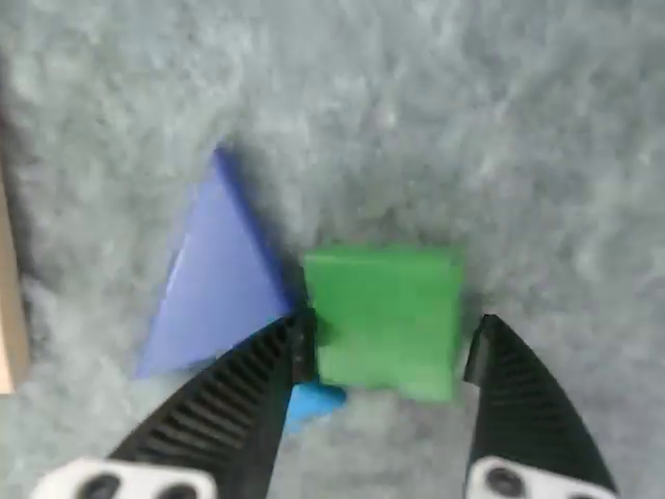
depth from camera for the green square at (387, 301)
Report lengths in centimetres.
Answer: 11.2
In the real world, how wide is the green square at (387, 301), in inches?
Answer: 1.3
